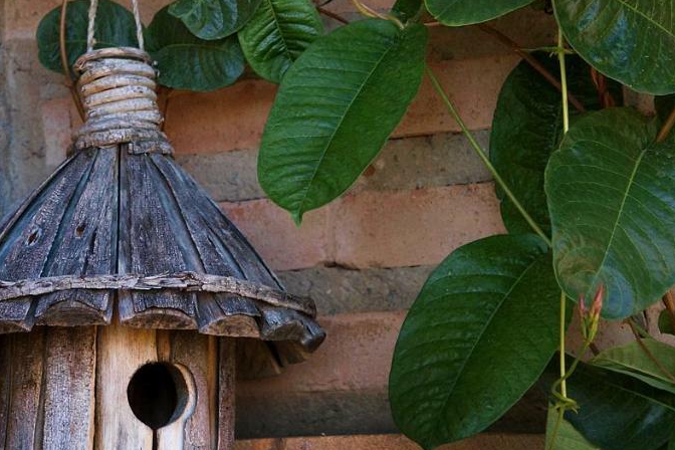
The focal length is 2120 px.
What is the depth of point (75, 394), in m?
1.035
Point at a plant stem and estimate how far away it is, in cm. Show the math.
Location: (483, 157)
Edge pixels: (424, 68), (549, 246)
Apparent size = sqrt((549 - 424)^2 + (246 - 68)^2) = 218 px
Physical size ≈ 11.2 cm
Distance = focal length * physical size / apparent size = 2120 * 11.2 / 218 = 108.9 cm
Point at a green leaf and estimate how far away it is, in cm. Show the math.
Location: (473, 341)
Edge pixels: (416, 441), (535, 236)
Apparent size = sqrt((535 - 416)^2 + (441 - 236)^2) = 237 px
Physical size ≈ 11.4 cm
Distance = focal length * physical size / apparent size = 2120 * 11.4 / 237 = 102.0 cm
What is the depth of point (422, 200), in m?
1.143
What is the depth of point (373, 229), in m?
1.148
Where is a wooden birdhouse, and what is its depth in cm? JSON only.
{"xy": [111, 322], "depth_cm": 101.1}
